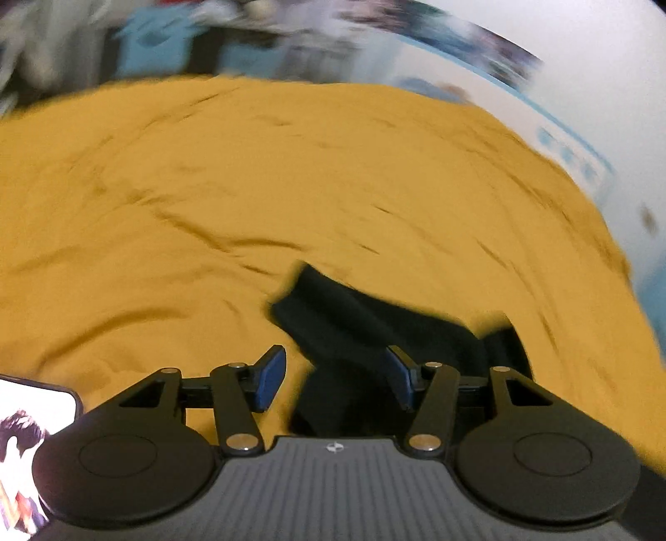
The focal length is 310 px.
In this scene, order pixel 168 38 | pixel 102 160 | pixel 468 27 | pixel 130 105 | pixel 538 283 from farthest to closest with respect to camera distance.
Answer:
pixel 468 27 → pixel 168 38 → pixel 538 283 → pixel 130 105 → pixel 102 160

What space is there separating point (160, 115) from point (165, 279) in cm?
35.6

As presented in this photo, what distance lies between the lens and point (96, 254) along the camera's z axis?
196 mm

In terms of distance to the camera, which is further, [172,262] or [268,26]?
[268,26]

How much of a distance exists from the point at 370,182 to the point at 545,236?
0.647 metres

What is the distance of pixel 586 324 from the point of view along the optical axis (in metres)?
0.490

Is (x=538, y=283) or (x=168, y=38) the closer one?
(x=538, y=283)

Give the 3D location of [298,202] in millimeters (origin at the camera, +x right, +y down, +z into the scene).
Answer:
(-45, -96, 392)

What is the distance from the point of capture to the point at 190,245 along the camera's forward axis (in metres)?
0.263

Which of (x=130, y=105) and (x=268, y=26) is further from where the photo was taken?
(x=268, y=26)

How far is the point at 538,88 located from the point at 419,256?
1.758m

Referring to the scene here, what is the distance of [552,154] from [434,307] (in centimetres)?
175.2

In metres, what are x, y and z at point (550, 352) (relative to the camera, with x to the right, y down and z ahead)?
(0.321, 0.113, 0.368)

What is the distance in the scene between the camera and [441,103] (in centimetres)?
119.1

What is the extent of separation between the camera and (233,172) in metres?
0.378

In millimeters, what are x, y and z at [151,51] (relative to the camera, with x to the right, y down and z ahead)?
(-944, -1167, 1077)

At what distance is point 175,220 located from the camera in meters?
0.278

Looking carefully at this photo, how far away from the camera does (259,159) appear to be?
1.398ft

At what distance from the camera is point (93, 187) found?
246 millimetres

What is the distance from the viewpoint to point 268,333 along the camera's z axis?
23.3 centimetres

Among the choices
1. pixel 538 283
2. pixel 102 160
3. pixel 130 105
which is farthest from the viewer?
pixel 538 283

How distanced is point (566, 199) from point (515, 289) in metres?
1.056

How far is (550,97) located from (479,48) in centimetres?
51.4
